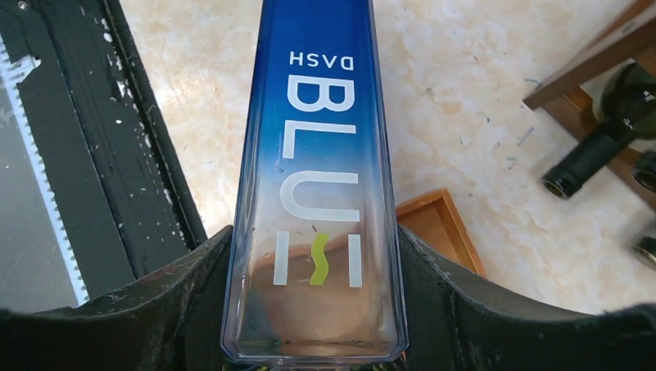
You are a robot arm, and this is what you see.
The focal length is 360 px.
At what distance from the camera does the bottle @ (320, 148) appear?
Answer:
138 mm
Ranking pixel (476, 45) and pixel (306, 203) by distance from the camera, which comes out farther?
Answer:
pixel (476, 45)
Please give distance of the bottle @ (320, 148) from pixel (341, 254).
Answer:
42 mm
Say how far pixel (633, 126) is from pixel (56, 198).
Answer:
549 mm
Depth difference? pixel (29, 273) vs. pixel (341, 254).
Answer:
247 mm
